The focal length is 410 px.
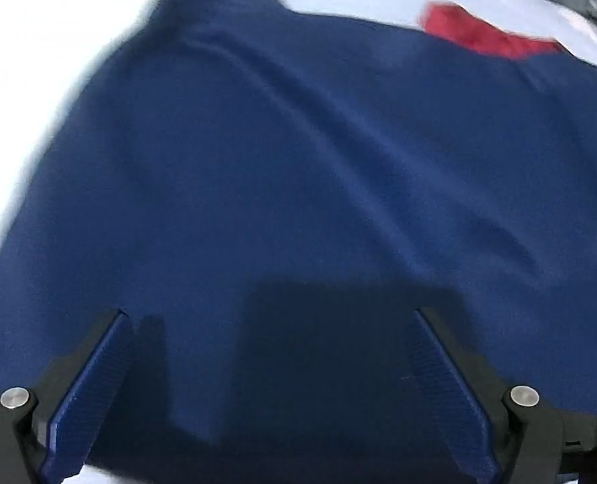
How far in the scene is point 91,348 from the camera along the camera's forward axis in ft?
0.291

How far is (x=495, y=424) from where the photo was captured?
7.0 centimetres

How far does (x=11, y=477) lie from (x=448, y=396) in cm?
9.0

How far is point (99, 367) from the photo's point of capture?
8.7 centimetres

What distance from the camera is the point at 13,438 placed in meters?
0.057

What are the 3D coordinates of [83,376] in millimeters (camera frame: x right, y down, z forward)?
(-46, 31, 79)

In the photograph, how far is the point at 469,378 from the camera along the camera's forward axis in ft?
0.271

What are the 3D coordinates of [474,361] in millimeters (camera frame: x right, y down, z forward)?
(41, 29, 88)

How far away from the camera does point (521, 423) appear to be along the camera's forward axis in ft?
0.224

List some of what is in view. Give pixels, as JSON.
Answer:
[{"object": "pale blue bed sheet", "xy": [8, 27]}, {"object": "navy blue garment", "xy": [363, 201]}]

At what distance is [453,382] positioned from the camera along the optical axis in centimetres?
8.6

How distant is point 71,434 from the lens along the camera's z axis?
69mm
